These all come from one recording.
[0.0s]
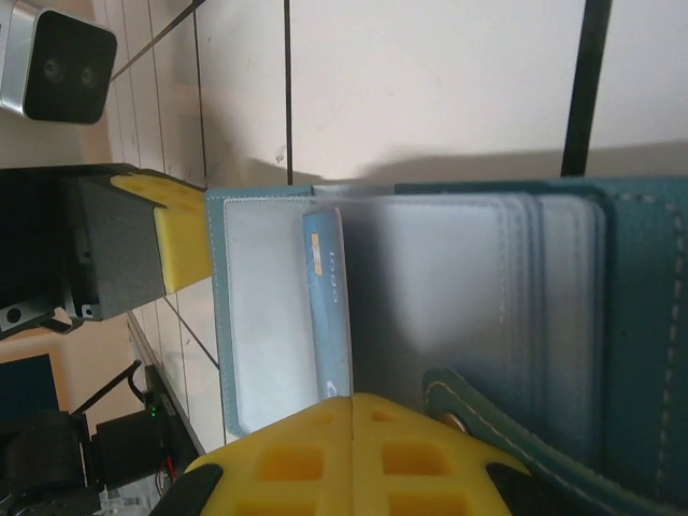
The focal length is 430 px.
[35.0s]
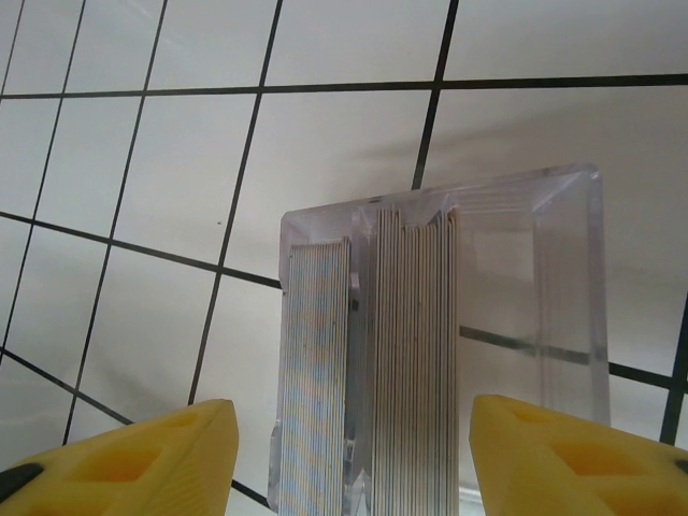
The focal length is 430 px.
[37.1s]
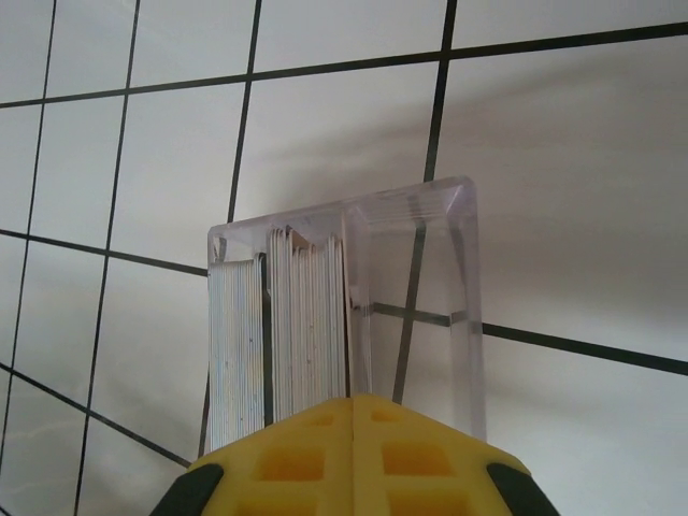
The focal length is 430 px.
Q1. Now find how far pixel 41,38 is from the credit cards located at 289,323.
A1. 343 millimetres

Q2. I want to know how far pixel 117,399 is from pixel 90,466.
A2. 51 millimetres

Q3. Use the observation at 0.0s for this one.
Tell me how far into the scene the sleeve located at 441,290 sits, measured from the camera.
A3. 89 millimetres

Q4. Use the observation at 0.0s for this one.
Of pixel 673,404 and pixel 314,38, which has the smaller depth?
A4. pixel 673,404

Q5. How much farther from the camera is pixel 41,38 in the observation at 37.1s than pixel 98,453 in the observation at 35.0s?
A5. 245 millimetres

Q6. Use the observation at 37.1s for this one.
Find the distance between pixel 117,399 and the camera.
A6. 250 millimetres

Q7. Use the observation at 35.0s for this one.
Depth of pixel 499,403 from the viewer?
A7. 83 millimetres

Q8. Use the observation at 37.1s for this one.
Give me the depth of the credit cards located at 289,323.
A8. 115 millimetres

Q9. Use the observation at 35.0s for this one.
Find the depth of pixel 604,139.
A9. 150 millimetres

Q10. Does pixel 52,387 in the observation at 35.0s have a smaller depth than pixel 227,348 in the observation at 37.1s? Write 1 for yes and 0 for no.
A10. 0

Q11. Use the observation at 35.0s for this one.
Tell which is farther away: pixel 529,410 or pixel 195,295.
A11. pixel 195,295

